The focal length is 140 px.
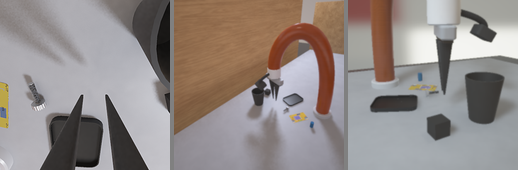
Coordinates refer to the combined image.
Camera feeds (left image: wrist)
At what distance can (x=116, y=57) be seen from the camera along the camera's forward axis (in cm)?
16.2

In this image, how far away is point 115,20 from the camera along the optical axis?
0.143 metres

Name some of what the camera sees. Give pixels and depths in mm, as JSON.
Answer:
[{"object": "tray", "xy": [85, 140], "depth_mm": 230}, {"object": "bolt", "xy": [37, 102], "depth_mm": 188}]

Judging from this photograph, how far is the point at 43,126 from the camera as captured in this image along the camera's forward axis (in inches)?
8.93

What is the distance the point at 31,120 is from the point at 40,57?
10.8 cm

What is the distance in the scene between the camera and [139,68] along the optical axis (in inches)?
6.52

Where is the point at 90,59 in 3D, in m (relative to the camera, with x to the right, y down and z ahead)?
(0.006, -0.031, 0.166)

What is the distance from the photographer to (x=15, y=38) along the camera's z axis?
16.3 centimetres

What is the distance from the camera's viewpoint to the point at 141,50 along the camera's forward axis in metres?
0.155

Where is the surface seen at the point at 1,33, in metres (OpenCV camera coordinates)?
(-0.094, -0.058, 0.162)

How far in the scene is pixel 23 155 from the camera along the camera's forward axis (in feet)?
0.874

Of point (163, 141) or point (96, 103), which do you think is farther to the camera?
point (163, 141)

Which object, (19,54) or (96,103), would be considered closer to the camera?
(19,54)

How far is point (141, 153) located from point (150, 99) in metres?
0.118

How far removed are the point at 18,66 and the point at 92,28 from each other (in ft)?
0.346

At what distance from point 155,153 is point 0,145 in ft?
0.913

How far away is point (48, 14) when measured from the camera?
0.483ft

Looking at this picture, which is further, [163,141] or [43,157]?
[43,157]
